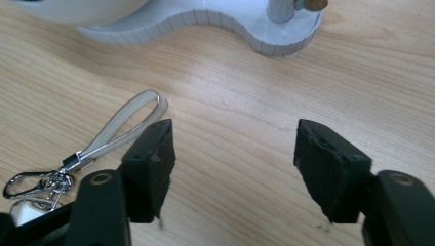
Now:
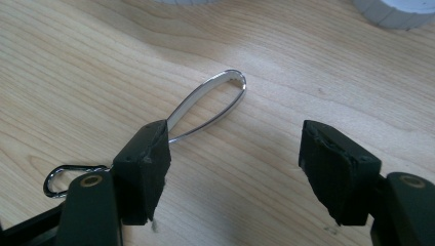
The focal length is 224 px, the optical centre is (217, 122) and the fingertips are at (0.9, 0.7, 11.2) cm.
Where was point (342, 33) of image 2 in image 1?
[237, 60]
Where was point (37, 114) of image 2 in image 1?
[5, 132]
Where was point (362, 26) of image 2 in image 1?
[251, 54]
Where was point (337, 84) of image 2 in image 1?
[235, 98]
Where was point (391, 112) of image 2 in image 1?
[275, 117]
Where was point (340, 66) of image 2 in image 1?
[237, 84]
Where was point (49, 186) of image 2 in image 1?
[8, 189]
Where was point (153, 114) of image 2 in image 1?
[97, 127]
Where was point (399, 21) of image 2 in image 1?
[270, 50]
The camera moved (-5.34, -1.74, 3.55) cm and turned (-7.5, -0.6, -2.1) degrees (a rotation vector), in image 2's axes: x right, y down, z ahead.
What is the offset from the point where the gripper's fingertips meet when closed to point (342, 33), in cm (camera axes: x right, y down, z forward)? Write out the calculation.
Same point in image 1: (237, 60)
Lens distortion: small
Corrected for the turn = (237, 60) rotated by (7.5, 0.6, 2.1) degrees = (243, 28)
Parallax in x = 243 - 342 = -99 px
Pixels from centre = 243 - 217 = 26 px
Depth = (focal length × move right - pixels from centre × move ahead) / parallax = (224 × (-5.34) - 26 × 3.55) / (-99) = (-1196.16 - 92.3) / (-99) = -1288.46 / (-99) = 13.0 cm
Right of the camera = (x - centre x) × depth / focal length = (342 - 217) × 13.0 / 224 = 7.3 cm
Down from the camera = (y - centre y) × depth / focal length = (33 - 122) × 13.0 / 224 = -5.2 cm
Offset = (right, down, depth) - fingertips = (7.3, -5.2, 13.0) - (0.9, 0.7, 11.2) = (6.4, -5.9, 1.8) cm
Between the fingers? no
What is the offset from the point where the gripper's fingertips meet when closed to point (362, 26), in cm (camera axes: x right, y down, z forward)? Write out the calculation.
Same point in image 1: (251, 54)
Lens distortion: small
Corrected for the turn = (251, 54) rotated by (7.5, 0.6, 2.1) degrees = (258, 22)
Parallax in x = 258 - 362 = -104 px
Pixels from centre = 258 - 217 = 41 px
Depth = (focal length × move right - pixels from centre × move ahead) / parallax = (224 × (-5.34) - 41 × 3.55) / (-104) = (-1196.16 - 145.55) / (-104) = -1341.71 / (-104) = 12.9 cm
Right of the camera ≈ 8.5 cm
Down from the camera ≈ -5.7 cm
Offset = (right, down, depth) - fingertips = (8.5, -5.7, 12.9) - (0.9, 0.7, 11.2) = (7.6, -6.4, 1.7) cm
Between the fingers? no
